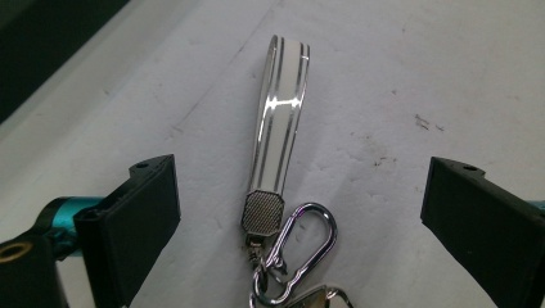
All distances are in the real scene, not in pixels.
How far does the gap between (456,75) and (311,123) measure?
9.0 cm

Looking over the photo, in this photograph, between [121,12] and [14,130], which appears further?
[121,12]

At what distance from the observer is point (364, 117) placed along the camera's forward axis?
14.2 cm

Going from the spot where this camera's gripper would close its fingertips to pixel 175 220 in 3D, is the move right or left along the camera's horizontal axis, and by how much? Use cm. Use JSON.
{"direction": "left", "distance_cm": 4.3}

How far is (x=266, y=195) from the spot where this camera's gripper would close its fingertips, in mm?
15

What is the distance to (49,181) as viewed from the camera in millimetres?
119

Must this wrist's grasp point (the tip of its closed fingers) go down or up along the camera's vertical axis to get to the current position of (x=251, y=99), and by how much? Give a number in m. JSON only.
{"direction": "up", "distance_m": 0.035}

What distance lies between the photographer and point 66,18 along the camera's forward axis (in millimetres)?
124

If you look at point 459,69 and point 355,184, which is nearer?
point 355,184

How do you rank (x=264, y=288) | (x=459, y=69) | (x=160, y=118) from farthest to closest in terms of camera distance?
(x=459, y=69)
(x=160, y=118)
(x=264, y=288)

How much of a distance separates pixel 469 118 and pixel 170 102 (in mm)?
155

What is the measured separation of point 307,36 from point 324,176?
79mm

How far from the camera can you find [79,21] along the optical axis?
13.0 centimetres

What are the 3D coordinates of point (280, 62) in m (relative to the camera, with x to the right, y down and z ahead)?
(0.004, -0.042, 0.127)

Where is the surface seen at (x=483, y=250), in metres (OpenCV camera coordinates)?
(0.054, 0.025, 0.070)

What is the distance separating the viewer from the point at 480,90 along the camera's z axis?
153 millimetres

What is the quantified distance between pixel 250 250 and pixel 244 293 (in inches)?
0.67

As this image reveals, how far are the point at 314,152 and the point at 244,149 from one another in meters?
0.033

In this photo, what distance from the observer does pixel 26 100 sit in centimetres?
12.8

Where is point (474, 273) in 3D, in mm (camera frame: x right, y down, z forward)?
(53, 32, 73)

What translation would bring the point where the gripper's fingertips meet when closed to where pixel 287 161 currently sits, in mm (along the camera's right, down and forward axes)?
(-3, -4, 8)

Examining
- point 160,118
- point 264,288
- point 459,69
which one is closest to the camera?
point 264,288

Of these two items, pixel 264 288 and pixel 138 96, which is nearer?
pixel 264 288

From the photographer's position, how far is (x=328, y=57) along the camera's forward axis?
151mm

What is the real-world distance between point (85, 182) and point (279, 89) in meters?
0.094

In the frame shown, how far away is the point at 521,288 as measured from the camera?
6.1 centimetres

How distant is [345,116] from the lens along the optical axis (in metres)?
0.141
